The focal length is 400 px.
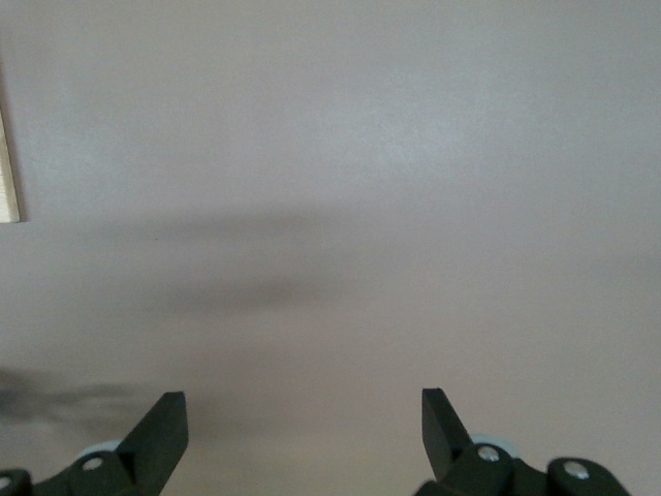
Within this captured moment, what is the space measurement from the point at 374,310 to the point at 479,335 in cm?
15.6

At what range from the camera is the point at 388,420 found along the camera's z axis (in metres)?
0.598

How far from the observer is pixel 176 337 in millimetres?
577

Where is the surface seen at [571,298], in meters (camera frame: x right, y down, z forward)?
(0.336, 0.068, 0.558)

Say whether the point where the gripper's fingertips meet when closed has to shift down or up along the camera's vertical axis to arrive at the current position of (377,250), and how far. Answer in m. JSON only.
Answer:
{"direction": "up", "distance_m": 0.058}

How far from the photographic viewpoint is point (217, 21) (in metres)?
0.497

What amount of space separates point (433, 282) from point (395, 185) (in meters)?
0.145

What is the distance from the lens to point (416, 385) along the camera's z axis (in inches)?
23.08

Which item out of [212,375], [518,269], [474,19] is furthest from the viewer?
[212,375]

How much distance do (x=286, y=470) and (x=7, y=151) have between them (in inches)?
23.75

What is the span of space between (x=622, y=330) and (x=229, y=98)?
24.83 inches

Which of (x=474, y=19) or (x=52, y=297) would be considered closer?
(x=474, y=19)

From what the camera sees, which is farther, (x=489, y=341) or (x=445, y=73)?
(x=489, y=341)

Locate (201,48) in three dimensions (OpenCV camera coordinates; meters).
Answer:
(-0.166, -0.256, 0.503)

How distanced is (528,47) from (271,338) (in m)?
0.514

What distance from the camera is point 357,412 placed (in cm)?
59.6

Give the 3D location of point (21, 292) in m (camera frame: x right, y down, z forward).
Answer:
(-0.448, 0.062, 0.568)

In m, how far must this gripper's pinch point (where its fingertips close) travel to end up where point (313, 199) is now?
0.395

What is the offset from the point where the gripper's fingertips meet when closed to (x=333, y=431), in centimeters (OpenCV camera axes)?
(1.1, 21.5, 43.9)

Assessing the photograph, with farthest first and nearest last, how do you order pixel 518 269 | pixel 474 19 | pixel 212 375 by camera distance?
pixel 212 375 → pixel 518 269 → pixel 474 19

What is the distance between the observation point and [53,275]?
1.845ft

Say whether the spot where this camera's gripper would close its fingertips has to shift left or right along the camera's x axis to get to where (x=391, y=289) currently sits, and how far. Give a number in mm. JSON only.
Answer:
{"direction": "right", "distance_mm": 93}

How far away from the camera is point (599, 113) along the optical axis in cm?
51.1

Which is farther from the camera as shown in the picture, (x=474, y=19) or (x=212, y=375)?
(x=212, y=375)

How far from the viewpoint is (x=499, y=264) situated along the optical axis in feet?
1.806

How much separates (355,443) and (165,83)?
1.891 ft

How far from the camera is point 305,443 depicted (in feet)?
1.992
